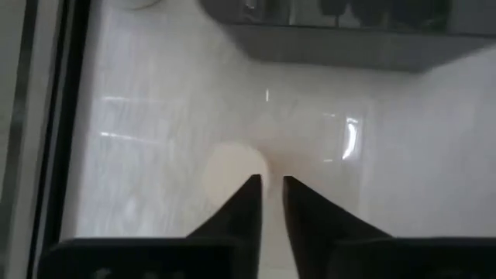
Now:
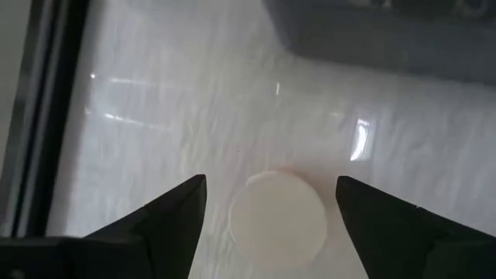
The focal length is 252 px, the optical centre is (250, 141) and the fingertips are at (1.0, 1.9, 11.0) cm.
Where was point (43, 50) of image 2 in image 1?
[51, 76]
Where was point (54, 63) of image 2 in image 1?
[61, 86]
